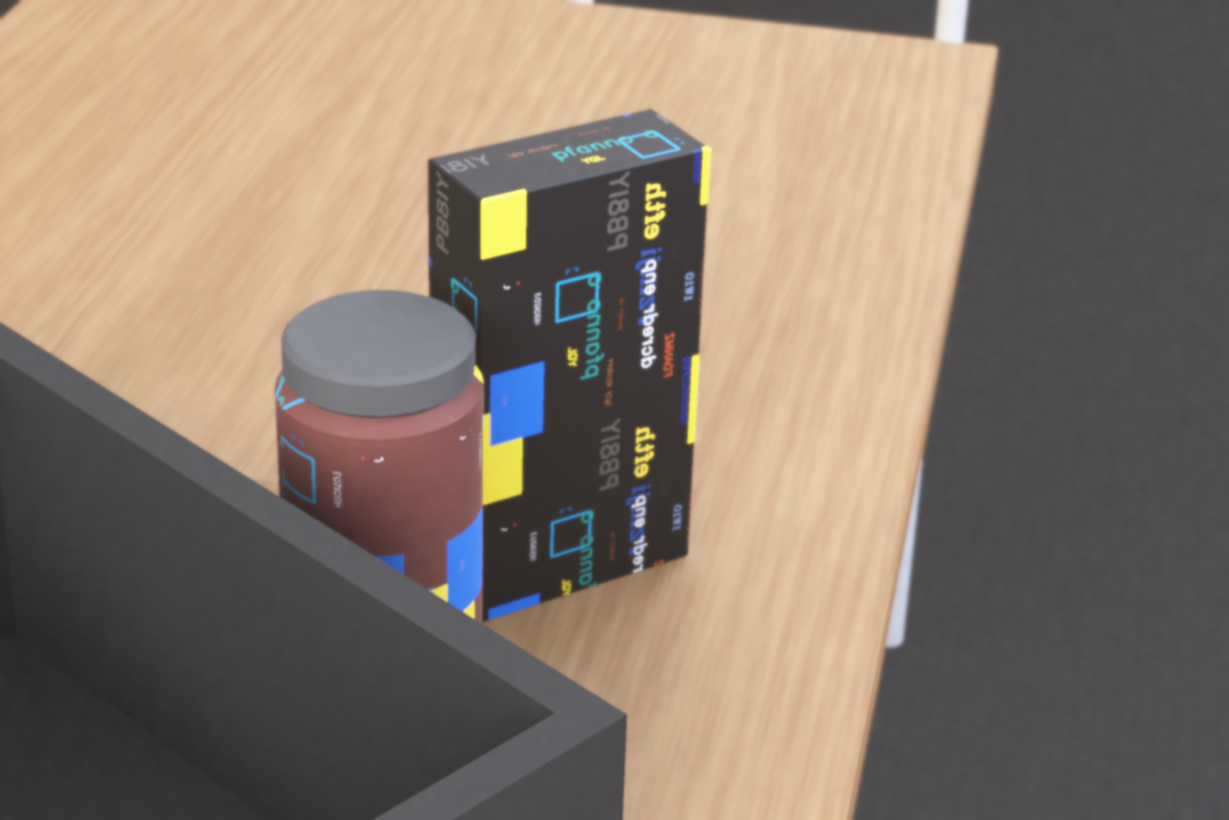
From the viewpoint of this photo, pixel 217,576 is 796 mm away.
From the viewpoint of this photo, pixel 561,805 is 685 mm away.
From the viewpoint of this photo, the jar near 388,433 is 819 mm away.
